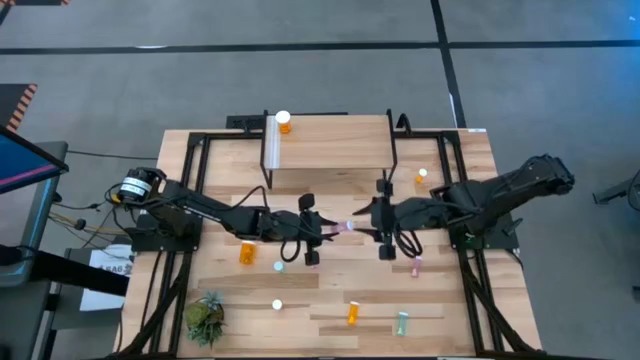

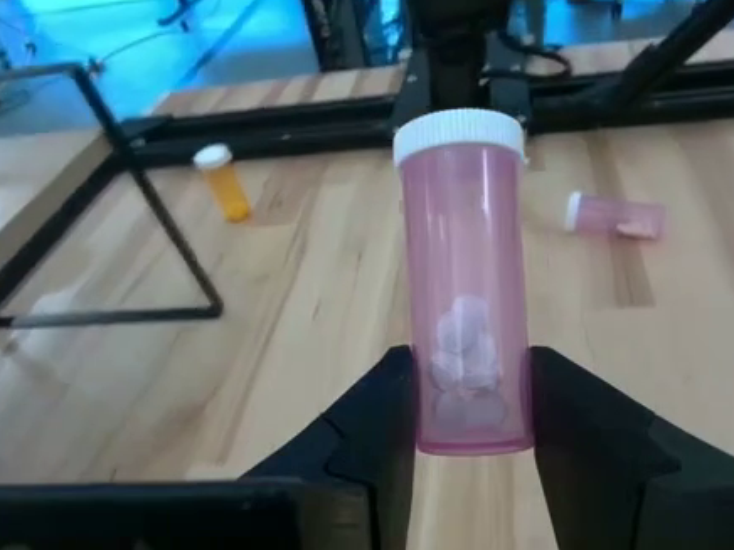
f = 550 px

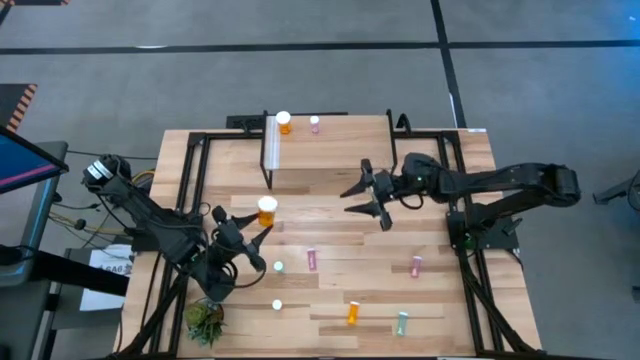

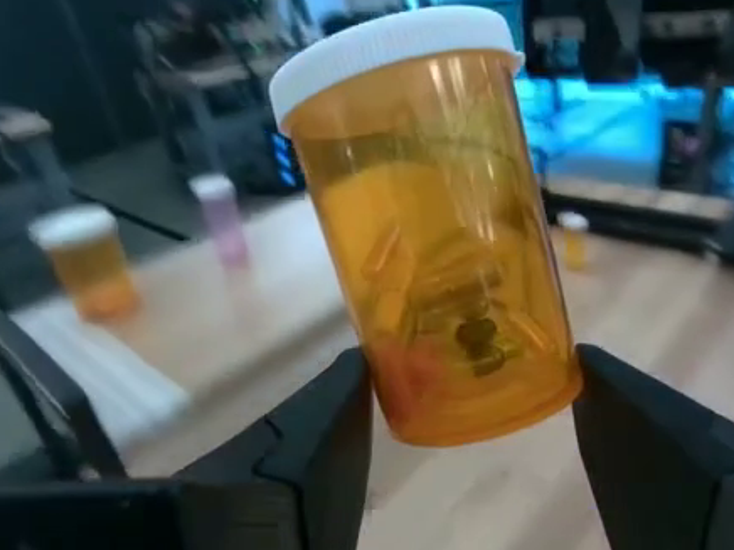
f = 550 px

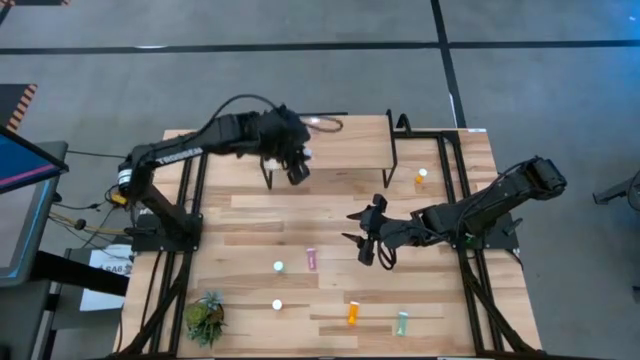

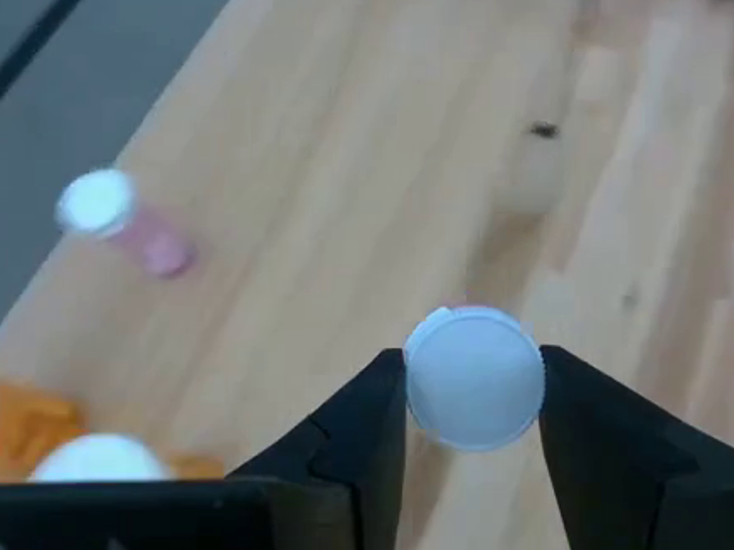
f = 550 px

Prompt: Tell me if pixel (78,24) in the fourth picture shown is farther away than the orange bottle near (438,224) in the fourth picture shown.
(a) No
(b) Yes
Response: b

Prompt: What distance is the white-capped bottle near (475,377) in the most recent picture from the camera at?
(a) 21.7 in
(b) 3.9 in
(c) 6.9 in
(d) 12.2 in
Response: b

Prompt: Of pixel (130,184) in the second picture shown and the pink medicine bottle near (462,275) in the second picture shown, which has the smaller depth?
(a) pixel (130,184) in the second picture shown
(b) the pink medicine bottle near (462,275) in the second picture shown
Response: b

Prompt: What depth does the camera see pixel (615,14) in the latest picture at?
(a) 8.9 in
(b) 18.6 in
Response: b

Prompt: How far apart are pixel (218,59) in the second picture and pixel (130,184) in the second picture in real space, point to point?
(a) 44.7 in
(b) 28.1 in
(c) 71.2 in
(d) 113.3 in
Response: d

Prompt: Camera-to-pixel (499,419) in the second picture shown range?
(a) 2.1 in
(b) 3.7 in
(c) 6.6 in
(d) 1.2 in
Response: b

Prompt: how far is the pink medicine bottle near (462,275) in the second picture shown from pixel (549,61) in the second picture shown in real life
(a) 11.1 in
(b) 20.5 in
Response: b

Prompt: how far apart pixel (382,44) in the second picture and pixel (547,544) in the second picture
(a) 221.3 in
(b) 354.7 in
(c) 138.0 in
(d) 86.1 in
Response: d

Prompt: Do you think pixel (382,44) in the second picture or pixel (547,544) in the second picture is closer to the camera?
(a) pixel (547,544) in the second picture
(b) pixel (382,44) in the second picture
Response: a

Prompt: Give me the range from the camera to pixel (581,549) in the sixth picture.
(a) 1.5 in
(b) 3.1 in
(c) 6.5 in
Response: b

